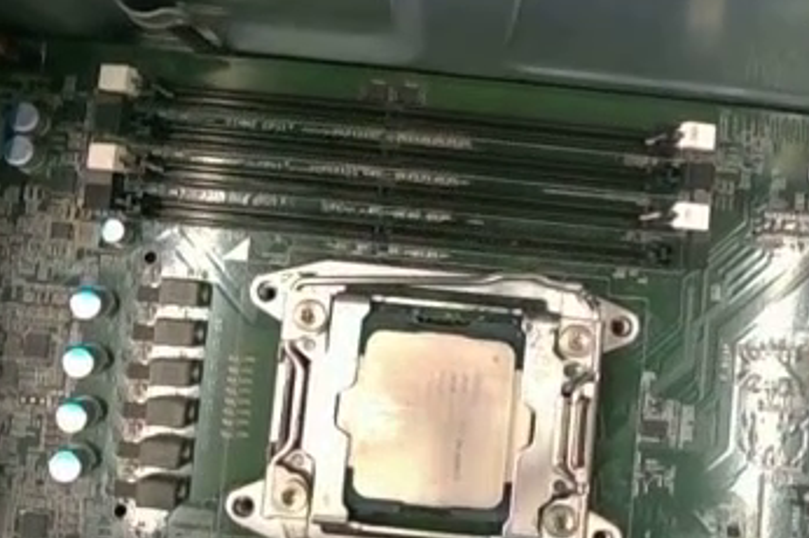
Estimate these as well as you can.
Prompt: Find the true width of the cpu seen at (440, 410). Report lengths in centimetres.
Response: 4.5 centimetres.

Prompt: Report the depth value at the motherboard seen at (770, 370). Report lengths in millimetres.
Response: 251 millimetres.

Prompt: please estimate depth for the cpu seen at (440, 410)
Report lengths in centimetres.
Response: 23.9 centimetres.

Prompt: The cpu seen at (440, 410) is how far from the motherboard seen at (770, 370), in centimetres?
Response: 9.0 centimetres.

